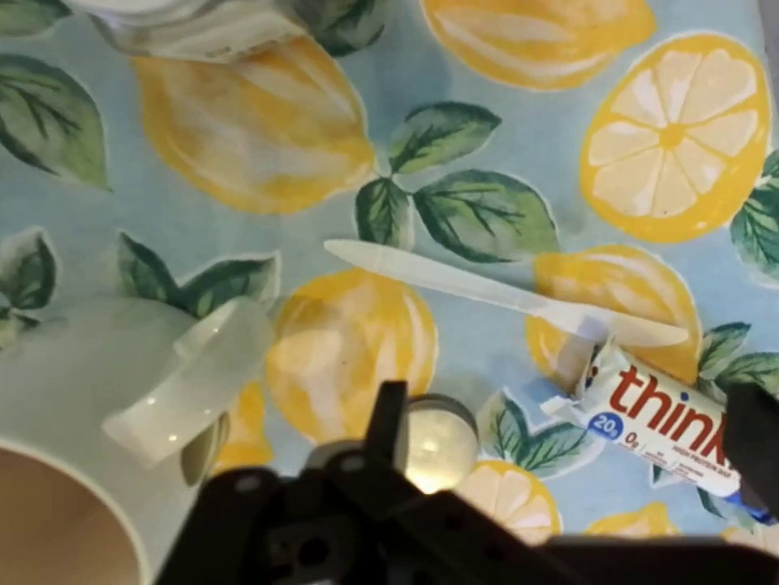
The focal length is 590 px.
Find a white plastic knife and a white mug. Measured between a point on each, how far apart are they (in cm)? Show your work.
White plastic knife: pixel (589, 322), depth ≈ 24.8 cm
White mug: pixel (66, 425), depth ≈ 15.2 cm
Difference across the image ≈ 15.6 cm
Depth difference = 24.8 − 15.2 = 9.6 cm
Distance = √(difference across the image² + depth difference²) = √(15.6² + 9.6²) = 18.3 cm
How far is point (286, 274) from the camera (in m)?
0.228
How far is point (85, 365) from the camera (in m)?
0.175
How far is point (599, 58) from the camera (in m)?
0.210
